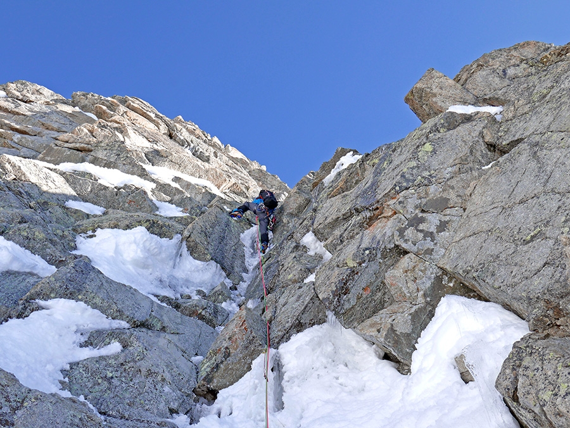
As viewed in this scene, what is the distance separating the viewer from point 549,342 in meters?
5.38

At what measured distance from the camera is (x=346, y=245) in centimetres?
1118

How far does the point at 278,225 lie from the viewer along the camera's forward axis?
65.6 ft

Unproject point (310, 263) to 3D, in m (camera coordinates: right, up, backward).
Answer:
(0.90, -1.72, -12.80)

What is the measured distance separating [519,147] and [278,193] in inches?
985

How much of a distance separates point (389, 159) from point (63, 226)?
13.0 m

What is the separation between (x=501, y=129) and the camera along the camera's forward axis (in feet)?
35.3

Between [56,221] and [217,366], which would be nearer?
[217,366]

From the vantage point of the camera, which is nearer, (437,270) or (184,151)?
(437,270)

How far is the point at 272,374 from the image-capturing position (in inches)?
333

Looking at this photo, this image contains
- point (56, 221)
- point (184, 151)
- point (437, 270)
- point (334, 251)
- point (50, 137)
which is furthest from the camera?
point (184, 151)

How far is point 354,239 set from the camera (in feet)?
35.9

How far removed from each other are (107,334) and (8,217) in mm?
6657

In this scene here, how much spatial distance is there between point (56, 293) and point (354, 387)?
7.48m

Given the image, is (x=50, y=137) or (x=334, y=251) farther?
(x=50, y=137)

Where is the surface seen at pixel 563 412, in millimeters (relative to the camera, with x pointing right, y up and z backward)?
(3526, -2509, -4621)

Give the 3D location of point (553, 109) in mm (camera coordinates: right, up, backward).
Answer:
(6871, 2685, -9367)

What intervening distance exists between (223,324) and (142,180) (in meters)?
14.5

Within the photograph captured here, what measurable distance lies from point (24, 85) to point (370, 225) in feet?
150

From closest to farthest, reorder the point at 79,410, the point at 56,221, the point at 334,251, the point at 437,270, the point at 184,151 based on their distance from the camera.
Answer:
1. the point at 79,410
2. the point at 437,270
3. the point at 334,251
4. the point at 56,221
5. the point at 184,151

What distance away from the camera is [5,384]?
5.86 metres

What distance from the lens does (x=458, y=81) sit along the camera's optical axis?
15609 mm

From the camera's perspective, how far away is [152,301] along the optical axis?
11258 millimetres
